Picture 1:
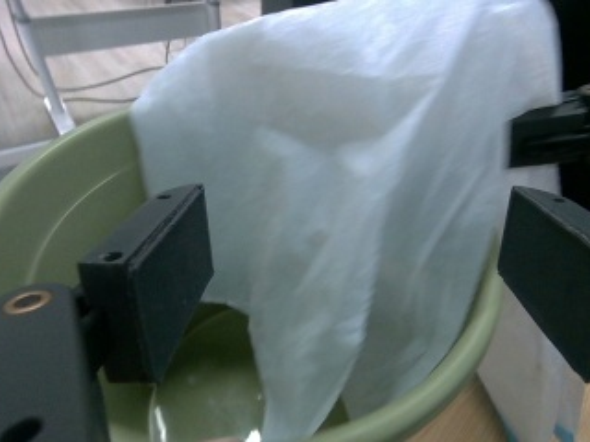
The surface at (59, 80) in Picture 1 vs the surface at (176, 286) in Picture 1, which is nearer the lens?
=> The surface at (176, 286) in Picture 1
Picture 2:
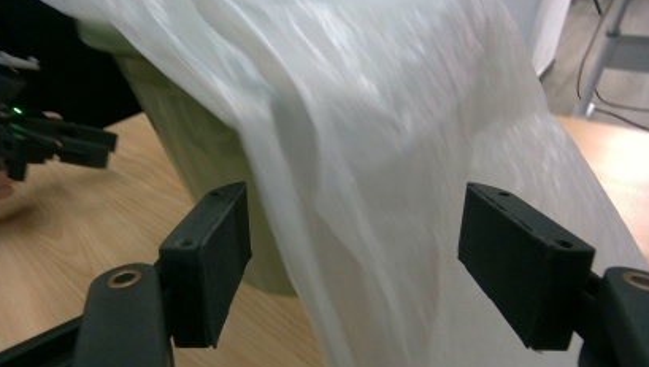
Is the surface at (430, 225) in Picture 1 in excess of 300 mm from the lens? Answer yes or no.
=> No
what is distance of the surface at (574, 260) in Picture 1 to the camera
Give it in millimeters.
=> Approx. 76 mm
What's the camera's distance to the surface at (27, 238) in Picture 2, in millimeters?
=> Approx. 345 mm
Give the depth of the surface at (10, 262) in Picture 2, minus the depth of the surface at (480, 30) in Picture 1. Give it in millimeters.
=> 172 mm
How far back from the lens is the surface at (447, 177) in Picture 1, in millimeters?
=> Approx. 154 mm
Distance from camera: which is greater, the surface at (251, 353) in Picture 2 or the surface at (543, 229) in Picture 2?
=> The surface at (251, 353) in Picture 2
